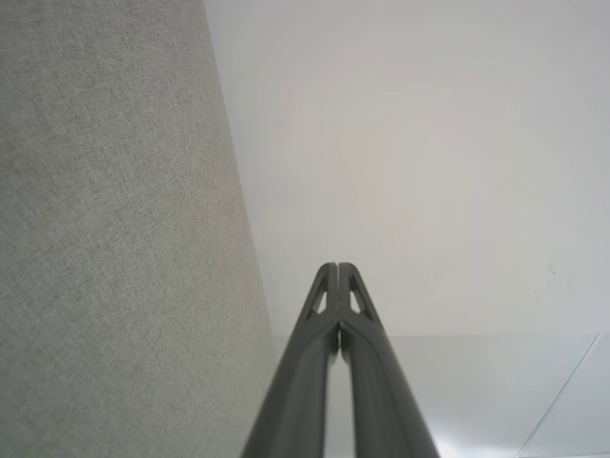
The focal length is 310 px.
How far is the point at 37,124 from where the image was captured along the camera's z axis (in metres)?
0.152

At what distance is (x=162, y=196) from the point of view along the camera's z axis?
24.4 cm

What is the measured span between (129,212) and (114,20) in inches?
4.68

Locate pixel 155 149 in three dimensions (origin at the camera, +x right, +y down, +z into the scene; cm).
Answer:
(-10.8, -5.8, 23.7)

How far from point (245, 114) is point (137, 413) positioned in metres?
0.470

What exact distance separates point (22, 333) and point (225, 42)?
0.494m

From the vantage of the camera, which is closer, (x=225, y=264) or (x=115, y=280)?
(x=115, y=280)

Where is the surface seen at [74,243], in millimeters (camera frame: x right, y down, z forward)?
(-118, 8, 173)

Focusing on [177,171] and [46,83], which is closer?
[46,83]

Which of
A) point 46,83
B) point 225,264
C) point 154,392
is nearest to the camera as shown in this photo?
point 46,83

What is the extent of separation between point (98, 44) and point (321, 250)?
1.756 feet

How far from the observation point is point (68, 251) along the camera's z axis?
6.67 inches

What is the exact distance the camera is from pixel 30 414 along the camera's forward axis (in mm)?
151

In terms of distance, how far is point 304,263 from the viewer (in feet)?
2.326

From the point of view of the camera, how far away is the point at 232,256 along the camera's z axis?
1.245 feet

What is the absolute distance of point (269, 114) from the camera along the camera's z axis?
1.809 feet

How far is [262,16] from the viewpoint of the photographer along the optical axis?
18.67 inches

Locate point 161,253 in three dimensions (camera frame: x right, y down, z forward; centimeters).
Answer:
(-10.4, 1.8, 24.2)

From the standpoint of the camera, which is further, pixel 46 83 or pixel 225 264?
pixel 225 264

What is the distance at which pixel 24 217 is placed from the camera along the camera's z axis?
148 mm

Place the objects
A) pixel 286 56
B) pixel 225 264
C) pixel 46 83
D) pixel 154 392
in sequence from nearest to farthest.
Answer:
pixel 46 83
pixel 154 392
pixel 225 264
pixel 286 56

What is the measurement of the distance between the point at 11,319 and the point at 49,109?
9.7 centimetres

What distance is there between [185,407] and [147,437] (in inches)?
1.88
